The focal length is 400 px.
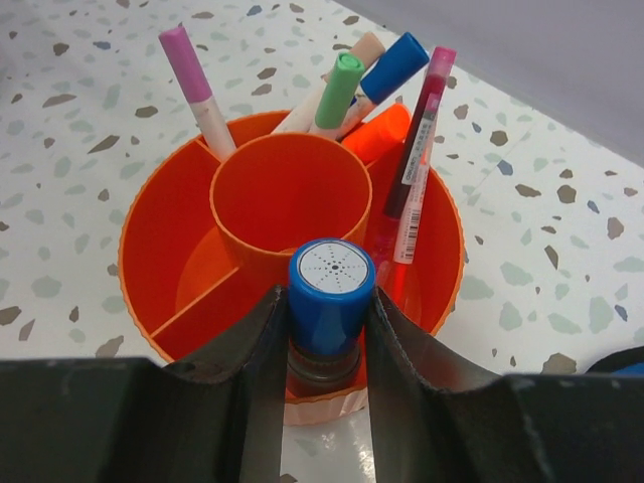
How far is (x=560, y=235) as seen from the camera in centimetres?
28.6

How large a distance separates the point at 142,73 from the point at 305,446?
1.130 ft

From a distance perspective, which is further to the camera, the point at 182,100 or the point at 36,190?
the point at 182,100

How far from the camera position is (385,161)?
0.640ft

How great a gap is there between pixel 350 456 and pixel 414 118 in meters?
0.177

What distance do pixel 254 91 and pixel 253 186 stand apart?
0.207 meters

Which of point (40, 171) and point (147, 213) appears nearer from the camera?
point (147, 213)

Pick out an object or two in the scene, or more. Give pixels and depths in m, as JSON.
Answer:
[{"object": "blue-capped marker", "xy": [332, 287], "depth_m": 0.113}]

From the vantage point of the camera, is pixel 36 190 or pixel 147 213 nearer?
pixel 147 213

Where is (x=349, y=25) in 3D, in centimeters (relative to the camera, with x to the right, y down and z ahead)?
(2.0, -22.8, 40.5)

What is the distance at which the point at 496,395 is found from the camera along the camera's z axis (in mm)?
33

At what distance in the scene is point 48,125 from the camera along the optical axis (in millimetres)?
326

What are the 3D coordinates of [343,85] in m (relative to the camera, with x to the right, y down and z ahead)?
(0.006, -0.066, 0.160)

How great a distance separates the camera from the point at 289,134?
0.562 ft

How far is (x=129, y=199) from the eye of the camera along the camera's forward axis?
0.292 meters

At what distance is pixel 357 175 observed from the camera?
164mm

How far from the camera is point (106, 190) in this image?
0.296 m

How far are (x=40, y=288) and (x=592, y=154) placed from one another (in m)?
0.427
